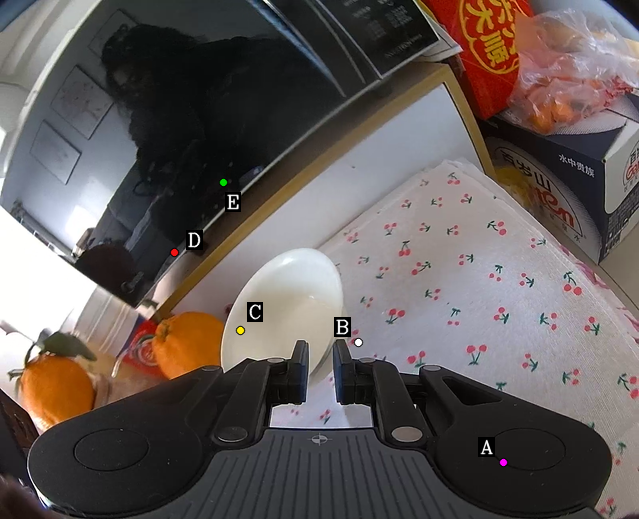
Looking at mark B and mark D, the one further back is mark D.
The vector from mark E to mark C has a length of 143 mm.
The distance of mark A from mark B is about 205 mm.
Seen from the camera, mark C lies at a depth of 198 mm.
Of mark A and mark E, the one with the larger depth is mark E.
